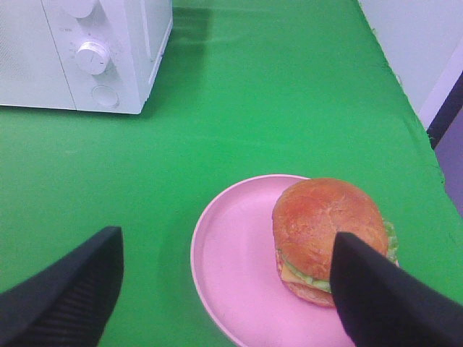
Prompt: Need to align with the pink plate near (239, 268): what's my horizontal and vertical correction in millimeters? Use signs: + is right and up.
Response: 12, -166

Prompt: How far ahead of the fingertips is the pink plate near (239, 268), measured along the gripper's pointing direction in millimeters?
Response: 207

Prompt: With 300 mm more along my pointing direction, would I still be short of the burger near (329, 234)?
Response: no

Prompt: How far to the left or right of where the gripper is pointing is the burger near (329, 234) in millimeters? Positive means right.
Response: 86

